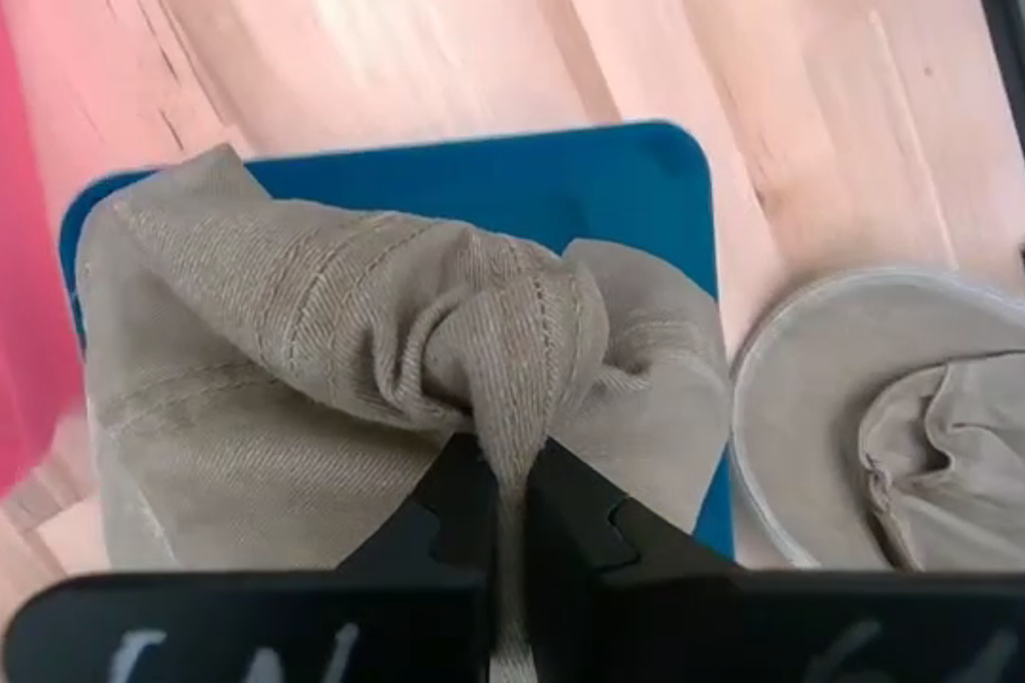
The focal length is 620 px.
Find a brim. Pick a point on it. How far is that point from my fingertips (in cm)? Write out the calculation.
Where the fingertips would meet: at (502, 455), depth ~ 11.0 cm
Brim: at (877, 323), depth ~ 27.8 cm
Ahead = object depth - fingertip depth = 27.8 - 11.0 = 16.8 cm
Right of the fingertips ~ 18.8 cm
Down from the fingertips ~ -3.0 cm
Distance = sqrt(ahead**2 + right**2 + down**2) = sqrt(16.8**2 + 18.8**2 + (-3.0)**2) = 25.4 cm
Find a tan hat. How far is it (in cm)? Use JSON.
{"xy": [889, 443], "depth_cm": 29.4}
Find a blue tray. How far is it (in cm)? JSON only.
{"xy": [606, 183], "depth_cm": 20.7}
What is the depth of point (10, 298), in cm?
20.6
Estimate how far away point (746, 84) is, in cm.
26.7
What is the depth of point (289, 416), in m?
0.11
